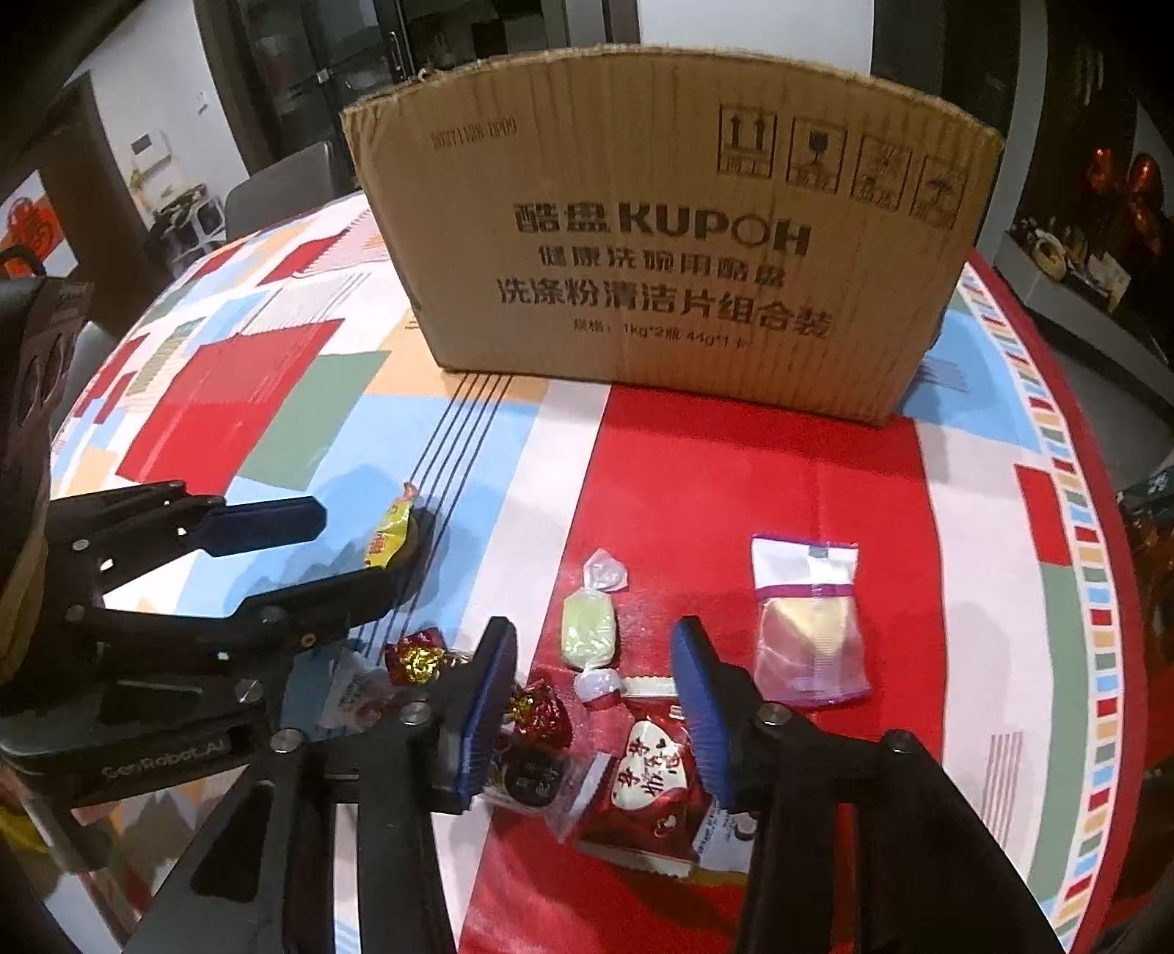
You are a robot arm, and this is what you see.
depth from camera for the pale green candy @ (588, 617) 14.6 cm.
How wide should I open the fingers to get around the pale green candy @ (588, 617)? 1.8 cm.
